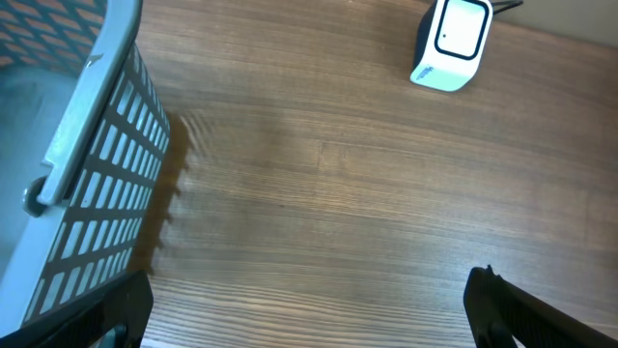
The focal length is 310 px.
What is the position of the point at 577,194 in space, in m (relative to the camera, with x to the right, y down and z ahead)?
(0.466, 0.035, 0.538)

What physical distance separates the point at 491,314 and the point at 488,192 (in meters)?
0.494

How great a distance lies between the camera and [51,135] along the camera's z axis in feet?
1.317

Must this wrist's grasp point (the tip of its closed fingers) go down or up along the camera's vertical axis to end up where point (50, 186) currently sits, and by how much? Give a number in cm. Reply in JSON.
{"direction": "up", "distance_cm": 2.8}

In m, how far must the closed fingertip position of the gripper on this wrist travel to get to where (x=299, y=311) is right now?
0.377

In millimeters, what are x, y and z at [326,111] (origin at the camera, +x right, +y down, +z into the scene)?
(27, -98, 486)

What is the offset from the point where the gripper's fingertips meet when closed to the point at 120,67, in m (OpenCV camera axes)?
(-0.107, -0.095, 0.081)

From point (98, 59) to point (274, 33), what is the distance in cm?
36.4

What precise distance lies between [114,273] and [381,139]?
1.294 feet

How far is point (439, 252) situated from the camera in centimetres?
48.2

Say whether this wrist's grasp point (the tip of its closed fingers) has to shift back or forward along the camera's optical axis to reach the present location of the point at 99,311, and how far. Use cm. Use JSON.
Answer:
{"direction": "back", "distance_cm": 2.2}

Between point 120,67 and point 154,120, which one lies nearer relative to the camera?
point 120,67

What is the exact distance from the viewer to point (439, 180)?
0.500 metres

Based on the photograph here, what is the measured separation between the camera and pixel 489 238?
0.499 meters

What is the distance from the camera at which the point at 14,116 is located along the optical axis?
39.7 centimetres

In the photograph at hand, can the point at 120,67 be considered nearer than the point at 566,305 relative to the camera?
Yes

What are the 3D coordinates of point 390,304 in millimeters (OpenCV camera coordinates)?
(119, 190, 459)

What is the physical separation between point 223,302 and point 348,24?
0.466m

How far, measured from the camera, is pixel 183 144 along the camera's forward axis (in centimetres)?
44.5

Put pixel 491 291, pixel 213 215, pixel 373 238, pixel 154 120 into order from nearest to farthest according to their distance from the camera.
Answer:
pixel 491 291
pixel 154 120
pixel 213 215
pixel 373 238

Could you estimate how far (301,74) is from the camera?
488 mm

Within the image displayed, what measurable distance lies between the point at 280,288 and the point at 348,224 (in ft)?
0.435

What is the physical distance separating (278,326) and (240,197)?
18.5cm

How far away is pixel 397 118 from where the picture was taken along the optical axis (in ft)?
1.652

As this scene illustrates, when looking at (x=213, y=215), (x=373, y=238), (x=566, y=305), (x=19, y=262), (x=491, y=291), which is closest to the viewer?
(x=491, y=291)

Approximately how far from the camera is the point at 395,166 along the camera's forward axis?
0.491m
